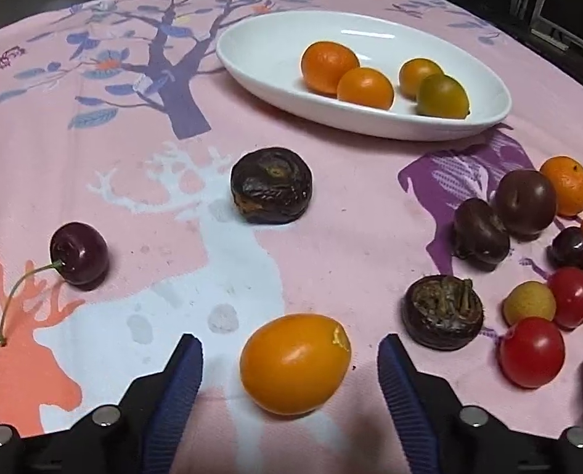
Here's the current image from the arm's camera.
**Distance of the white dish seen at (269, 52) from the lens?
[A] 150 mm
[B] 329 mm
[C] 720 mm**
[B]

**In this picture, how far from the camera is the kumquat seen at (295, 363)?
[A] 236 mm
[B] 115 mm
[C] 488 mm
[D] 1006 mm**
[B]

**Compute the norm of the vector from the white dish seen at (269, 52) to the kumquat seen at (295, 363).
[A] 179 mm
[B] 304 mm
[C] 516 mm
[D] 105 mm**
[B]

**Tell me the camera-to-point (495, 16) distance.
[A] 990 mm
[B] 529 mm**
[A]

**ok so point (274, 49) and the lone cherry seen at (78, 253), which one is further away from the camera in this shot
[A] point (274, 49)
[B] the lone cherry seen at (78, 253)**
[A]

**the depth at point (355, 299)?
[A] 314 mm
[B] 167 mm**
[B]

